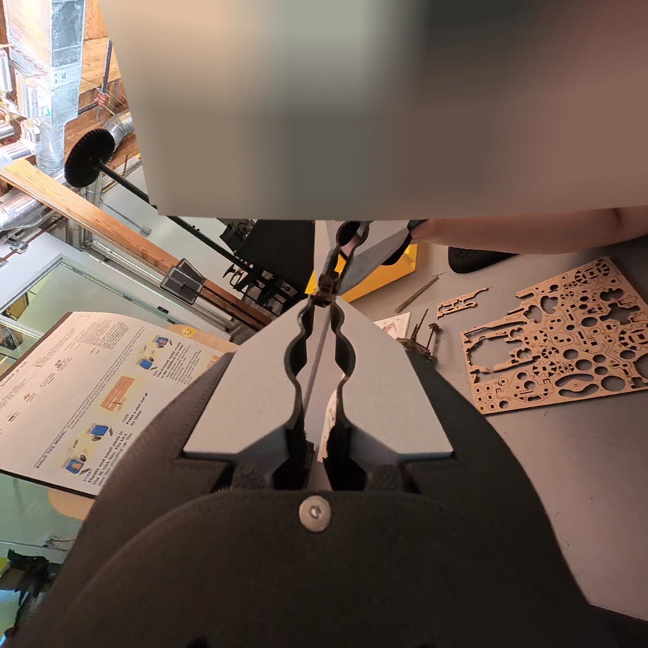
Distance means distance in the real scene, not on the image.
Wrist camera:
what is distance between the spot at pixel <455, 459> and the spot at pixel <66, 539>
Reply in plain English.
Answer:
I'd say 6687 millimeters.
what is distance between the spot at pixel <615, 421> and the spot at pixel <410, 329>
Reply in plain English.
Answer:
I'd say 295 millimeters.
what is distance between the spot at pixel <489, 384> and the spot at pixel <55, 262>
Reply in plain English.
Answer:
I'd say 4663 millimeters.
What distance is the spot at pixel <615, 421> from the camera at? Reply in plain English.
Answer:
Estimated at 246 millimeters.
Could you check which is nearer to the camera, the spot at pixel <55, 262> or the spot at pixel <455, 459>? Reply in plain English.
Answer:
That would be the spot at pixel <455, 459>.
